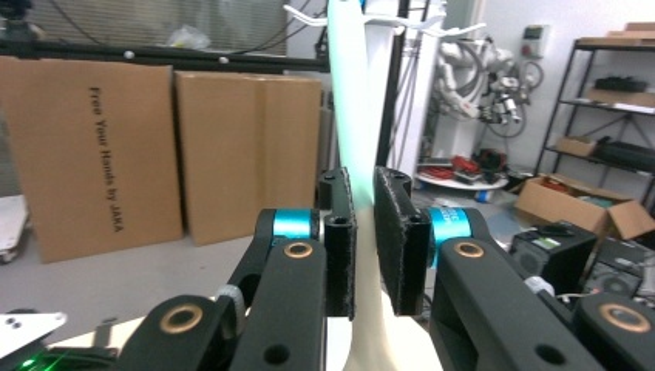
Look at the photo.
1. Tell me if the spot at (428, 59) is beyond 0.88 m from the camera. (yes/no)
yes
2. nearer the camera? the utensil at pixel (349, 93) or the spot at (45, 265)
the utensil at pixel (349, 93)
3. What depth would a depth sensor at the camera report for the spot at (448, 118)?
2.87 m
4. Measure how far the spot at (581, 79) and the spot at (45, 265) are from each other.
3.62 m
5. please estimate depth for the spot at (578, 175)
2.69 m
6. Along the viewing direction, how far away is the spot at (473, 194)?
2.83 m
